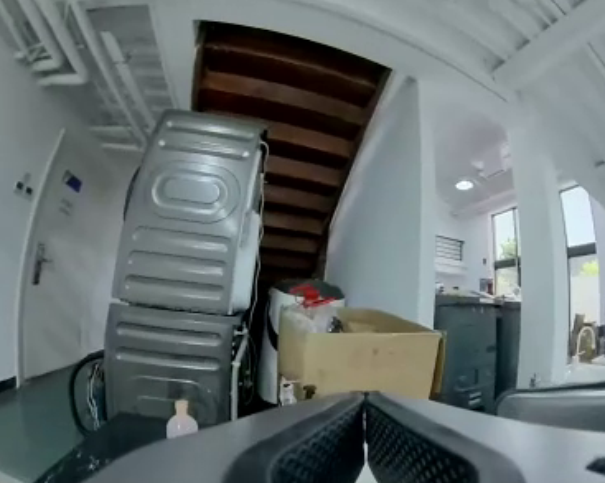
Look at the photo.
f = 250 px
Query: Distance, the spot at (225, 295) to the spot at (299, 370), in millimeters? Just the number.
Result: 407
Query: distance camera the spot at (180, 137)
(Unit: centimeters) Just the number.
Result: 103.1
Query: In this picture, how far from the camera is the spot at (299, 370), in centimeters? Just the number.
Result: 70.7
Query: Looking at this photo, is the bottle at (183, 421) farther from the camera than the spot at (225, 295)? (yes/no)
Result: no
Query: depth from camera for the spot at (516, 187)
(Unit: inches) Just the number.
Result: 51.9
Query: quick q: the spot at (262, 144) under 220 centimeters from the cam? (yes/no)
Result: yes
